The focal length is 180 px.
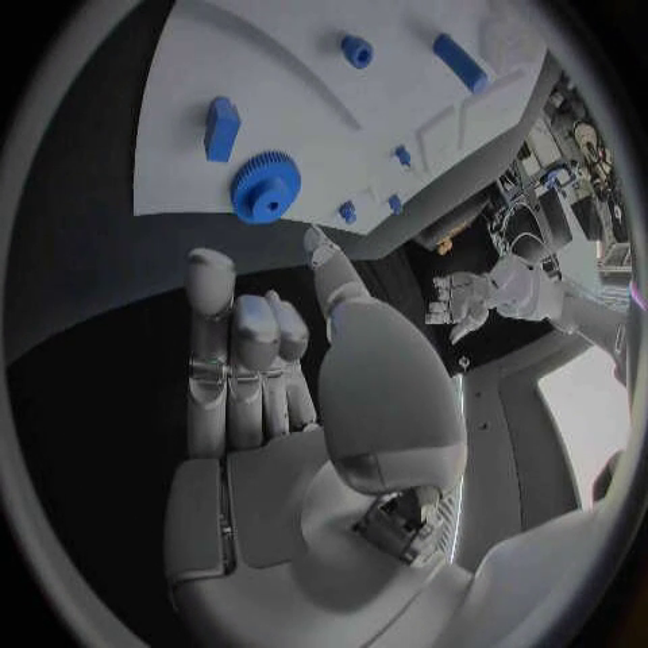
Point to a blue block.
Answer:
(222, 127)

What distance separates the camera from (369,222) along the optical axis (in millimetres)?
321

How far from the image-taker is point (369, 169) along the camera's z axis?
177 millimetres

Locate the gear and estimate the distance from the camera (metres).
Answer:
(265, 186), 0.118 metres

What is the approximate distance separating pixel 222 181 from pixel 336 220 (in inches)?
7.23

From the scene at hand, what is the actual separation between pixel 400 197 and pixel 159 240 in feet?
1.141

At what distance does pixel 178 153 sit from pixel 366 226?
322mm

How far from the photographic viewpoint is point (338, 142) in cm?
12.8

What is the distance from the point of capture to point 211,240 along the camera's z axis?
165mm

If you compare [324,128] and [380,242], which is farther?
[380,242]

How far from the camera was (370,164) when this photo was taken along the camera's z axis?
0.169 metres

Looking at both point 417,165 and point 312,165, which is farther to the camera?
point 417,165

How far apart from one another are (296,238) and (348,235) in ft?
0.448

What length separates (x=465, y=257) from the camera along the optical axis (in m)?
2.113

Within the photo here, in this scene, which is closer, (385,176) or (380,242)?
(385,176)

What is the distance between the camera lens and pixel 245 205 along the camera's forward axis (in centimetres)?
12.8

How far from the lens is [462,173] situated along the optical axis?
0.916 feet

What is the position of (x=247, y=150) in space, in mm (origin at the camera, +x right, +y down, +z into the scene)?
(-49, -97, 99)

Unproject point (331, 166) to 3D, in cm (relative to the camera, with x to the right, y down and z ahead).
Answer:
(1.3, -12.3, 15.2)

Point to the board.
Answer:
(324, 120)
